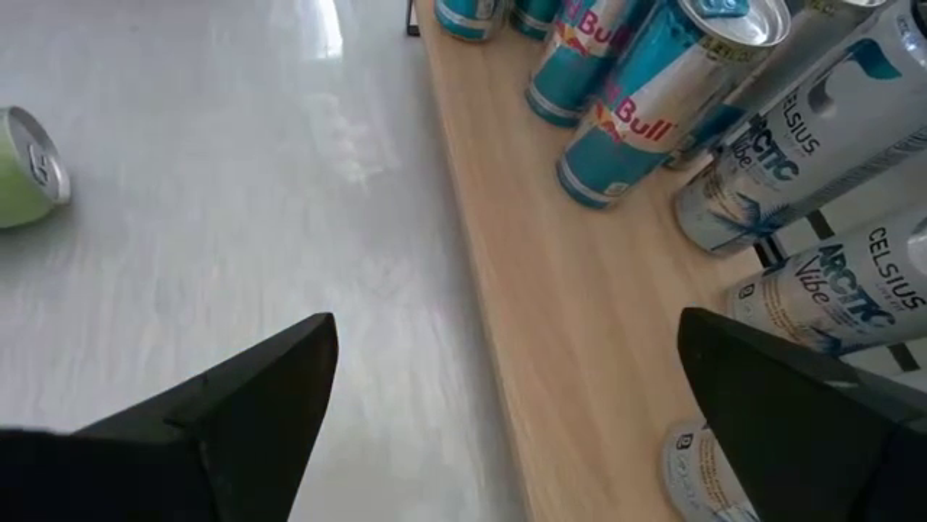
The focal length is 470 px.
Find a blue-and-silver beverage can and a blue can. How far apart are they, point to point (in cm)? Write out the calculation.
Blue-and-silver beverage can: at (465, 28), depth ≈ 32.9 cm
Blue can: at (532, 23), depth ≈ 34.1 cm
Gap in the image plane ≈ 5.0 cm
Depth gap = 34.1 − 32.9 = 1.2 cm
Total distance = √(gap in the image plane² + depth gap²) = √(5.0² + 1.2²) = 5.1 cm
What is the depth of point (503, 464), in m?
0.275
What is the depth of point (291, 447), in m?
0.082
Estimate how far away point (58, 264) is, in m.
0.271
